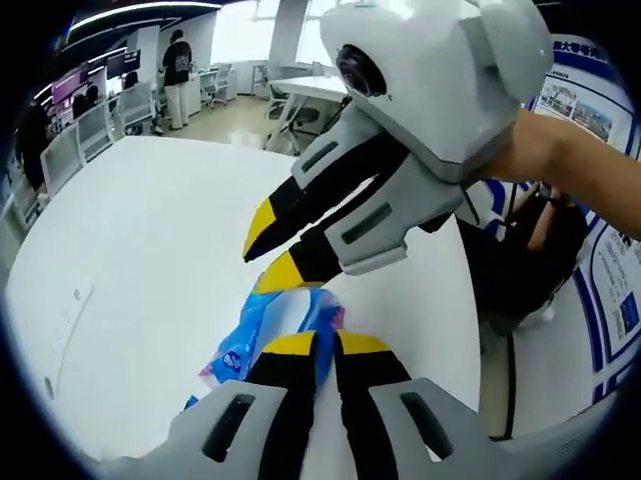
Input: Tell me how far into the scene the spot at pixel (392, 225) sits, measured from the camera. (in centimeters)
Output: 9.0 cm
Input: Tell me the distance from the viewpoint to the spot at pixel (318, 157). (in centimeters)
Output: 11.7 cm
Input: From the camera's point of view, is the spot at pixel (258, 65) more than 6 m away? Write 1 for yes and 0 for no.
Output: 0
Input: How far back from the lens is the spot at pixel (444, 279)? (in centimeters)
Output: 29.5 cm
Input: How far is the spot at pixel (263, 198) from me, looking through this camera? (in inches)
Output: 13.4 in
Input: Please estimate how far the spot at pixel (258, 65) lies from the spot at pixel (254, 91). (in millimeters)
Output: 624 mm
